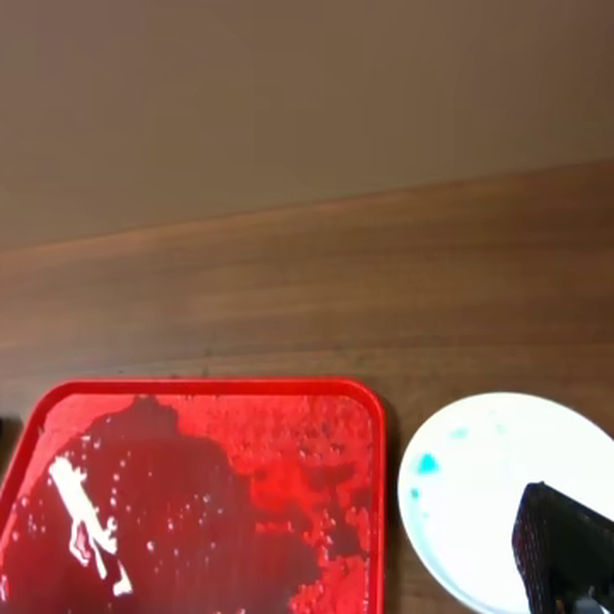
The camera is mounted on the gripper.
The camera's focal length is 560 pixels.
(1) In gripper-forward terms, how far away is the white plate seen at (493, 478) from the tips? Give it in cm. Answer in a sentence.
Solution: Moving straight along its axis, the tool tip reaches the level of the white plate seen at (493, 478) after 29.6 cm.
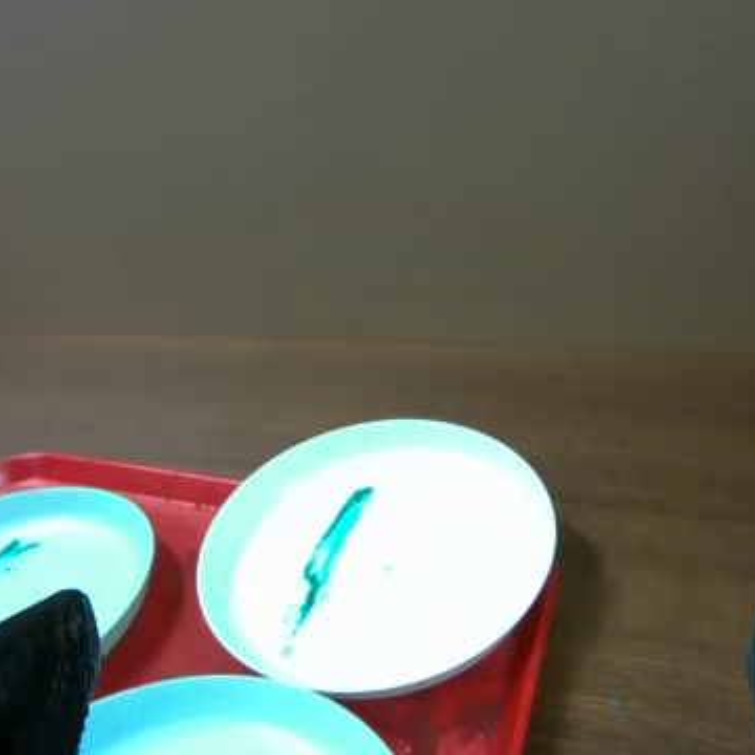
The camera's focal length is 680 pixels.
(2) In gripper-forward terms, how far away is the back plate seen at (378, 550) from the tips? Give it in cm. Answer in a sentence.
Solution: Moving straight along its axis, the tool tip reaches the level of the back plate seen at (378, 550) after 21.8 cm.
